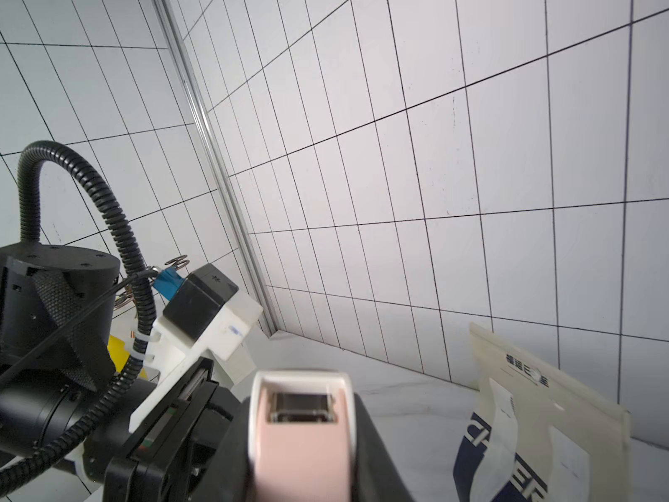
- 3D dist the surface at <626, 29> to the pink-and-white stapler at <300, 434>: 42.4 cm.
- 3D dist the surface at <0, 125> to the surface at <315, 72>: 56.1 cm.
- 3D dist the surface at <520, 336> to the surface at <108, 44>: 94.0 cm.
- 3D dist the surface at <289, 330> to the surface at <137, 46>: 78.2 cm.
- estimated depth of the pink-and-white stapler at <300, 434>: 6.9 cm.
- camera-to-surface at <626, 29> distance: 29.3 cm.
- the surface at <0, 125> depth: 42.3 cm.
